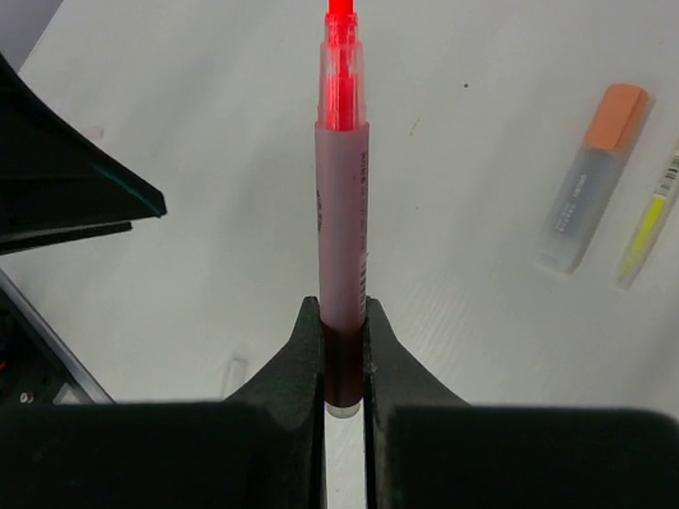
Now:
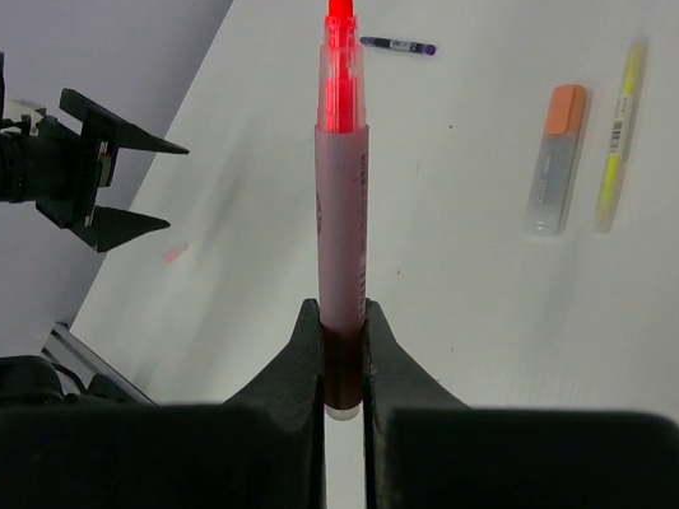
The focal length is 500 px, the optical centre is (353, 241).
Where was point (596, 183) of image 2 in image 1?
[630, 224]
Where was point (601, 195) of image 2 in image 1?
[633, 242]
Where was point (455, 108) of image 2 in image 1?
[477, 63]
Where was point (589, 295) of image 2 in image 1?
[588, 357]
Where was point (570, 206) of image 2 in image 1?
[592, 243]
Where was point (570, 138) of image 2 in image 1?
[616, 159]
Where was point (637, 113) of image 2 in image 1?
out of view
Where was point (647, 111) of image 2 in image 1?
out of view
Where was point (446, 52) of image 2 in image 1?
out of view
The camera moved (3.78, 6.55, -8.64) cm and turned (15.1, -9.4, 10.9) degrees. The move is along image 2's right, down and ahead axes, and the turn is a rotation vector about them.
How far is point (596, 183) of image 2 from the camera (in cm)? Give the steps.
Same point in image 1: (630, 224)
Lens distortion: small
Corrected for the turn = (630, 224) rotated by (-15.1, 9.4, -10.9) degrees = (757, 295)
Disparity in x = 757 - 596 = 161 px
Pixels from centre = 757 - 353 = 404 px
Depth = (focal length * move right - pixels from centre * move ahead) / disparity = (500 * 3.78 - 404 * (-8.64)) / 161 = (1890 - (-3490.56)) / 161 = 5380.56 / 161 = 33.4 cm
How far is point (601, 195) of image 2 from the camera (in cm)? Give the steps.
Same point in image 1: (633, 242)
Lens distortion: small
Corrected for the turn = (633, 242) rotated by (-15.1, 9.4, -10.9) degrees = (769, 314)
Disparity in x = 769 - 601 = 168 px
Pixels from centre = 769 - 353 = 416 px
Depth = (focal length * move right - pixels from centre * move ahead) / disparity = (500 * 3.78 - 416 * (-8.64)) / 168 = (1890 - (-3594.24)) / 168 = 5484.24 / 168 = 32.6 cm
